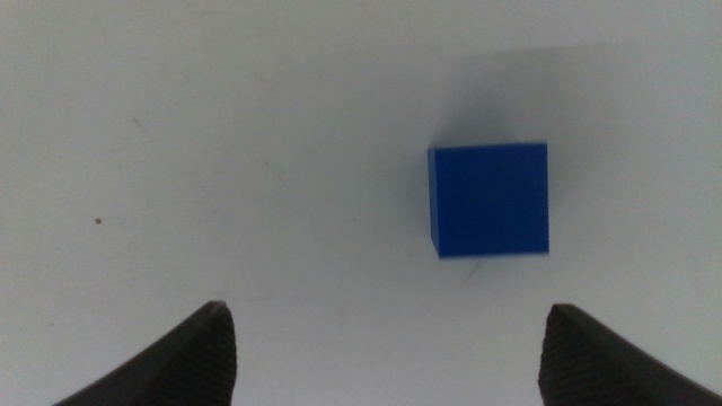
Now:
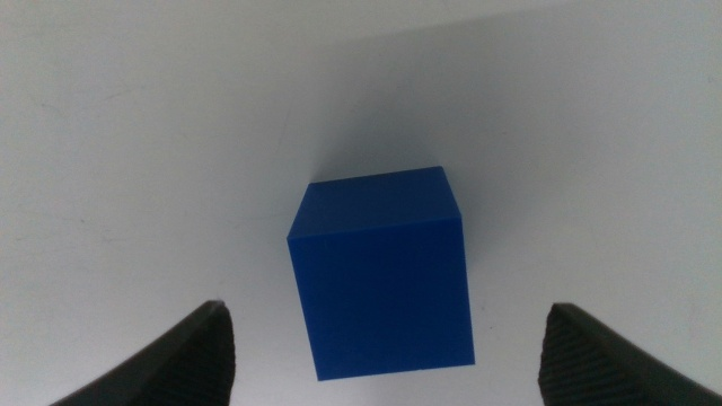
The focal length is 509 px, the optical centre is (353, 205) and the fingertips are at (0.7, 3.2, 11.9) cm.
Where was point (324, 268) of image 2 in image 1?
[454, 174]
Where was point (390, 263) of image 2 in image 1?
[498, 174]
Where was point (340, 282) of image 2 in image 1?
[463, 185]
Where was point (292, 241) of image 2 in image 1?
[437, 153]
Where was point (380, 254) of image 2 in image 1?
[491, 167]
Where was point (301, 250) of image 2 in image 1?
[442, 160]
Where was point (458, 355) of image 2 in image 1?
[537, 245]
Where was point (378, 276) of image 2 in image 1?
[488, 184]
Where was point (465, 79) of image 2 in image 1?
[538, 87]
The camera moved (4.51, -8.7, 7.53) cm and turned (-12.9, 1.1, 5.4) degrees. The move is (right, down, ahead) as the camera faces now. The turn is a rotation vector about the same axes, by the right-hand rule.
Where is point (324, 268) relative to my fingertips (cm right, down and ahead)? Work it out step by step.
In image 1: (454, 174)
Lens distortion: small
Without the rotation = (454, 174) rotated by (12.9, -1.1, -5.4) degrees = (439, 46)
Parallax in y = 46 - 268 = -222 px
Pixels from centre = 46 - 205 = -159 px
Depth = (focal length * move down - pixels from centre * move ahead) / parallax = (509 * (-8.7) - (-159) * 7.53) / (-222) = (-4428.3 - (-1197.27)) / (-222) = -3231.03 / (-222) = 14.6 cm
Right of the camera = (x - centre x) * depth / focal length = (324 - 353) * 14.6 / 509 = -0.8 cm
Down from the camera = (y - centre y) * depth / focal length = (268 - 205) * 14.6 / 509 = 1.8 cm
Offset = (right, down, depth) - fingertips = (-0.8, 1.8, 14.6) - (0.7, 3.2, 11.9) = (-1.5, -1.4, 2.7) cm
Between the fingers? no
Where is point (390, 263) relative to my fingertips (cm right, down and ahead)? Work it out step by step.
In image 1: (498, 174)
Lens distortion: small
Without the rotation = (498, 174) rotated by (12.9, -1.1, -5.4) degrees = (484, 42)
Parallax in y = 42 - 263 = -221 px
Pixels from centre = 42 - 205 = -163 px
Depth = (focal length * move down - pixels from centre * move ahead) / parallax = (509 * (-8.7) - (-163) * 7.53) / (-221) = (-4428.3 - (-1227.39)) / (-221) = -3200.91 / (-221) = 14.5 cm
Right of the camera = (x - centre x) * depth / focal length = (390 - 353) * 14.5 / 509 = 1.1 cm
Down from the camera = (y - centre y) * depth / focal length = (263 - 205) * 14.5 / 509 = 1.7 cm
Offset = (right, down, depth) - fingertips = (1.1, 1.7, 14.5) - (0.7, 3.2, 11.9) = (0.4, -1.5, 2.6) cm
Between the fingers? no
